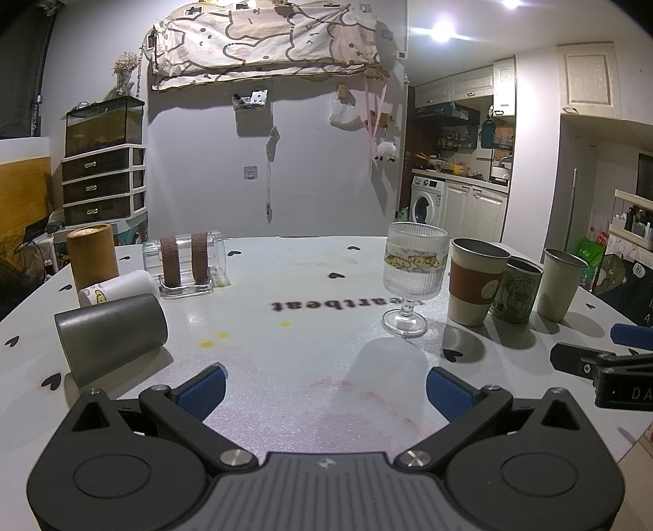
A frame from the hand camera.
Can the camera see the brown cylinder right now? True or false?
True

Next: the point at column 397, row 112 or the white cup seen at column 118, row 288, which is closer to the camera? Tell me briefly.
That's the white cup seen at column 118, row 288.

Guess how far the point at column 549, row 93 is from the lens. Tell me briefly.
118.8 centimetres from the camera.

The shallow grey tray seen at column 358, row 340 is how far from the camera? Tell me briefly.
This image doesn't seem to have a shallow grey tray in it.

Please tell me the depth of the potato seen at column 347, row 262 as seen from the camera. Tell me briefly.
No potato in view, so I can't say.

